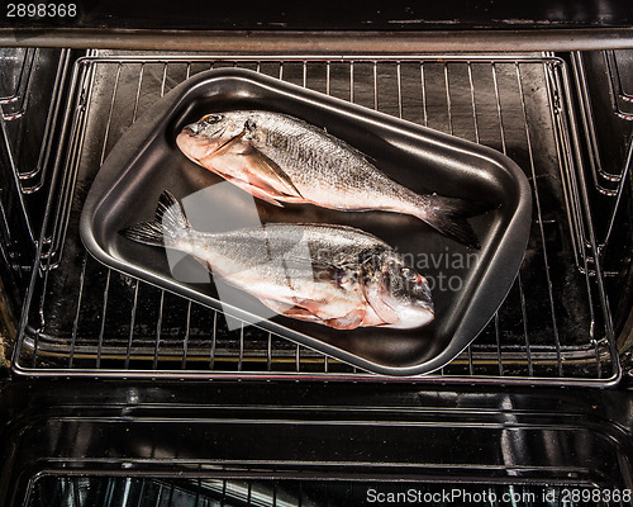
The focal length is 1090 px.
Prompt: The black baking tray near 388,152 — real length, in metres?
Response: 0.344 m

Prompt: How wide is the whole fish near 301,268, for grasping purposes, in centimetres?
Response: 7.2 cm

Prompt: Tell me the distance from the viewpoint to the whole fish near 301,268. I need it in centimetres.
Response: 83.0 cm

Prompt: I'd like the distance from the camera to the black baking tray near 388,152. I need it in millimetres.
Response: 900 mm

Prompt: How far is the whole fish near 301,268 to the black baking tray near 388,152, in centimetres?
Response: 13.7 cm

